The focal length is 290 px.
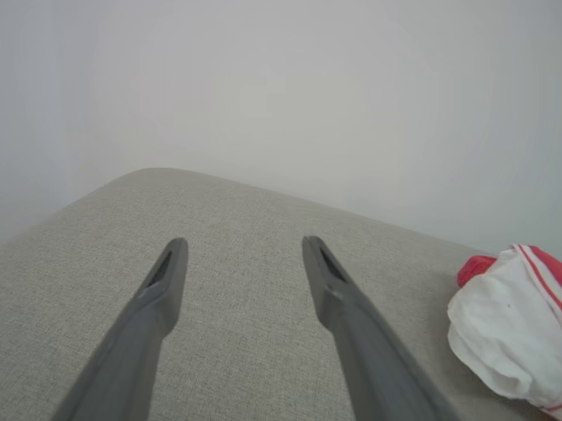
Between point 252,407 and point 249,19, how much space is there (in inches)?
22.10

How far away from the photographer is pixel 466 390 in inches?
9.30

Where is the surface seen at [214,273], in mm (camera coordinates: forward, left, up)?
(281, 66, -63)

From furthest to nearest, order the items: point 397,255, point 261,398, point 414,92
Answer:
point 414,92
point 397,255
point 261,398

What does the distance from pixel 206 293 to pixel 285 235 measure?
0.133 metres

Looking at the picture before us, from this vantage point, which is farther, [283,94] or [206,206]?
[283,94]

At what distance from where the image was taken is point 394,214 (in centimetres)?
65.5

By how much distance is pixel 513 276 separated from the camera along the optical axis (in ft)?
0.846

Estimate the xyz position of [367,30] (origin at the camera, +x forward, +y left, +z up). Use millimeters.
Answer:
(490, -146, 305)

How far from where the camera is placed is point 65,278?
0.240 m

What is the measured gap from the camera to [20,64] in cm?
51.0

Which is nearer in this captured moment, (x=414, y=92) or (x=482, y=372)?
(x=482, y=372)

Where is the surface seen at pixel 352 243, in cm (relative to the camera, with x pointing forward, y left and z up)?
(37.4, -8.7, -4.1)

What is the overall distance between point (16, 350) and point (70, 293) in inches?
2.18

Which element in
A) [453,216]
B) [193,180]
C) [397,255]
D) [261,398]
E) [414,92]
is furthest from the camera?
[453,216]

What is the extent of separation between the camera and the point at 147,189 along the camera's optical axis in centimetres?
40.6

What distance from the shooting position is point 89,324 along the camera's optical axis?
0.212 m

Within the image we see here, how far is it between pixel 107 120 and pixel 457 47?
2.326 feet

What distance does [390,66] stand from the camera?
514 mm

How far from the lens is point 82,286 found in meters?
0.238

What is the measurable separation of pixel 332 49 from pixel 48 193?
76.1cm

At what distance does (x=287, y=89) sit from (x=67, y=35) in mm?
485

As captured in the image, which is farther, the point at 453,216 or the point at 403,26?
the point at 453,216
